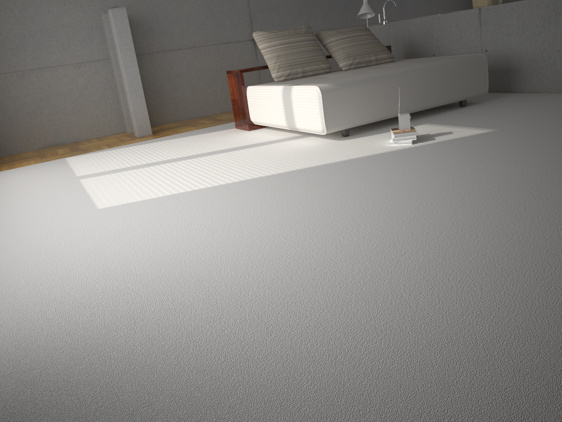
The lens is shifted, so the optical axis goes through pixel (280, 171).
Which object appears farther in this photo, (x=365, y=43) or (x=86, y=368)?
(x=365, y=43)

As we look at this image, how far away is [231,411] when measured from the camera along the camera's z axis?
125 cm

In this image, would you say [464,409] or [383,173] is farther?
[383,173]

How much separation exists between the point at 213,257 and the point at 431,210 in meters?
1.10

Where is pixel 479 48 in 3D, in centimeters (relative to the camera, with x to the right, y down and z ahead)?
(244, -151, 595)

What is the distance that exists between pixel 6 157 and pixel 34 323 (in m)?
5.42

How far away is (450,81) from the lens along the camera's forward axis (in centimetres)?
496

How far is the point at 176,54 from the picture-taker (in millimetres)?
7577

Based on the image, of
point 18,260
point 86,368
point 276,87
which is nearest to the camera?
point 86,368

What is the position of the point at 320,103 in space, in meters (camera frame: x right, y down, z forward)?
(0.35, -0.61, 4.29)

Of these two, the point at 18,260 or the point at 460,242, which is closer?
the point at 460,242

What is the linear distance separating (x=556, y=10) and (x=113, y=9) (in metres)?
5.13

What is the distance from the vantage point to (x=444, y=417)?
113 cm

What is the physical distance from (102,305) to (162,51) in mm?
6128

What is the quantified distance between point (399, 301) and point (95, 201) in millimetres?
2594

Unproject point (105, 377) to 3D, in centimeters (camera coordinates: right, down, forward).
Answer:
(-53, 62, 147)

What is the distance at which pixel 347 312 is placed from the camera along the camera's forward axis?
64.0 inches

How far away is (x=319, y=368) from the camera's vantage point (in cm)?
137

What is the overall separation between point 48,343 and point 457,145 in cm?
299

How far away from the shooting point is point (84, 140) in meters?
7.05

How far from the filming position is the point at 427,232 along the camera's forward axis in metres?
2.17

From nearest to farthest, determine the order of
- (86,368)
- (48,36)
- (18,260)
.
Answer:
(86,368), (18,260), (48,36)

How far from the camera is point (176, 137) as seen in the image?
19.9 ft
